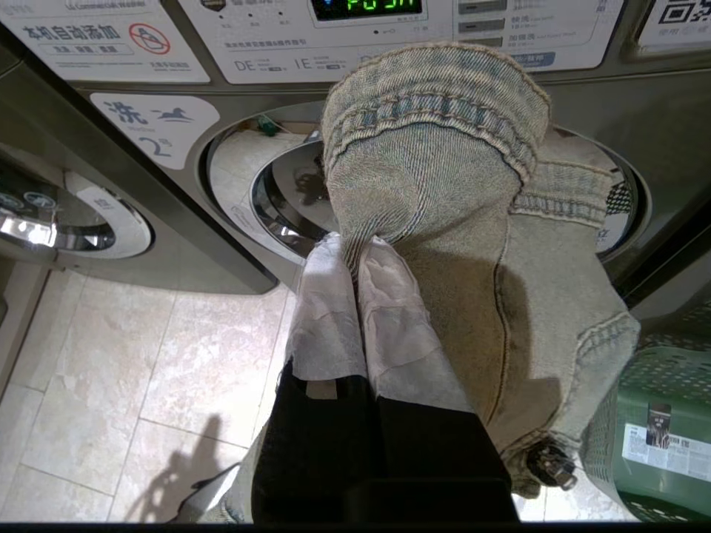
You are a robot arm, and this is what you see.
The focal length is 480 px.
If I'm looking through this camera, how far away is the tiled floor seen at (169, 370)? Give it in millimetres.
Around 1269 millimetres.
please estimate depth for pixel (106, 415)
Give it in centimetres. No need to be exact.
Around 126 centimetres.
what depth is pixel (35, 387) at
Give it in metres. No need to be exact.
Around 1.33 metres.
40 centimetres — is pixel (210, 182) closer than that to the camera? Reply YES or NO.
NO.
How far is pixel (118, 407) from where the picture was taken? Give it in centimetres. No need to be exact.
Around 126 centimetres.
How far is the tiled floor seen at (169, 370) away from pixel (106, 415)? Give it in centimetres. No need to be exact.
Around 22 centimetres.
